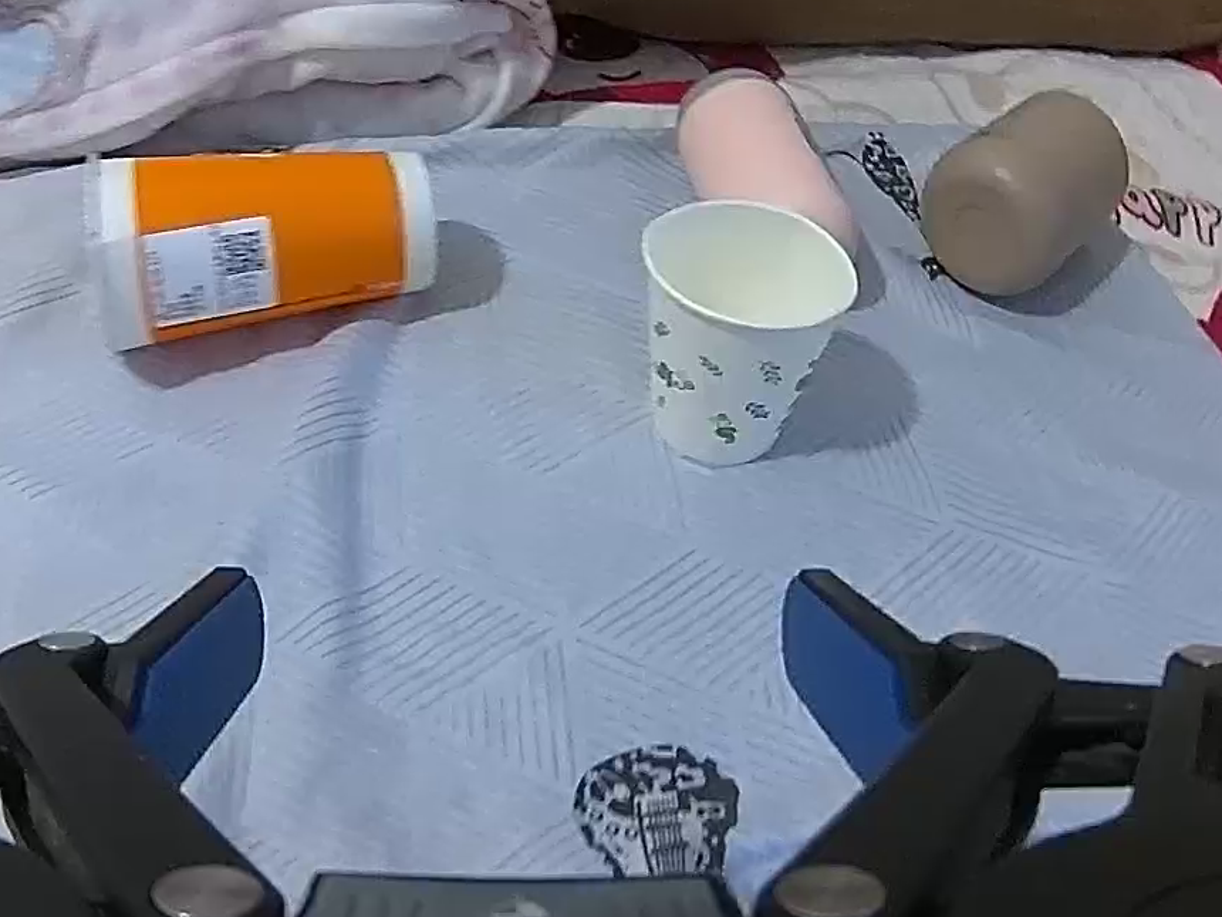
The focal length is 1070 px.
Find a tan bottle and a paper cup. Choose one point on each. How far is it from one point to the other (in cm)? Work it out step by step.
Tan bottle: pixel (1023, 189), depth: about 42.9 cm
Paper cup: pixel (708, 356), depth: about 35.7 cm
Difference across the image: about 17.5 cm
Depth difference = 42.9 - 35.7 = 7.2 cm
Distance = sqrt(difference across the image^2 + depth difference^2) = sqrt(17.5^2 + 7.2^2) = 18.9 cm
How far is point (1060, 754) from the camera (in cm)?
8.8
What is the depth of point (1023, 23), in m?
0.664
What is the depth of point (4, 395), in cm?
41.3
